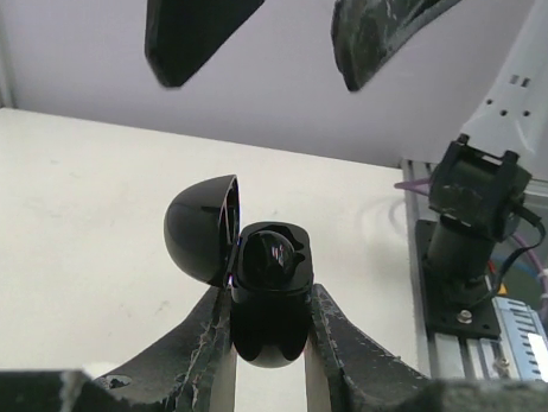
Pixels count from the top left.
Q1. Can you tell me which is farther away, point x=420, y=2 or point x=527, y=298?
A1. point x=527, y=298

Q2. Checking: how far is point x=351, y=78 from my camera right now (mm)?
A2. 102

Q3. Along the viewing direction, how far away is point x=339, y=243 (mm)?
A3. 541

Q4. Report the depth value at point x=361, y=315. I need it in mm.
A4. 440

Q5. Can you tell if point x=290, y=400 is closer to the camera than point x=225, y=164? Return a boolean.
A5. True

